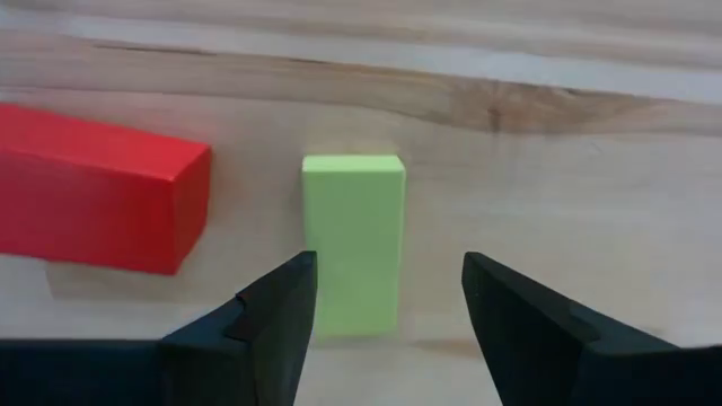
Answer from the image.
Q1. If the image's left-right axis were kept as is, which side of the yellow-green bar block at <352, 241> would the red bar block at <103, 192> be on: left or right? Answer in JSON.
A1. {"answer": "left"}

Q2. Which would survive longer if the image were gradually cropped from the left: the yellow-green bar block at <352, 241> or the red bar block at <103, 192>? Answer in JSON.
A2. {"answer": "the yellow-green bar block"}

